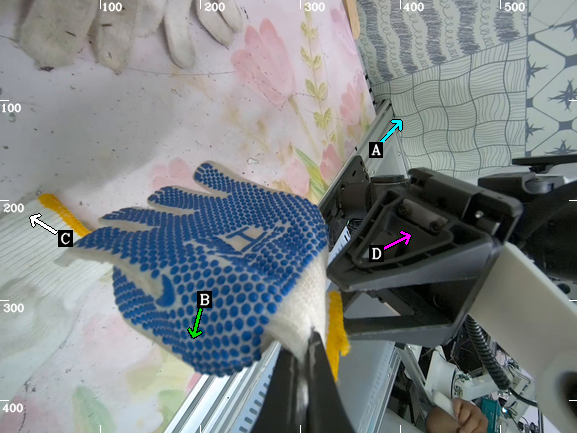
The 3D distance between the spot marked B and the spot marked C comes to 19.0 centimeters.
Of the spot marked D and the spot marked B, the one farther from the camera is the spot marked D.
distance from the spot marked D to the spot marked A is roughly 58.9 centimeters
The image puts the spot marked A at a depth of 62.3 centimeters.
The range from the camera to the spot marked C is 19.2 centimeters.
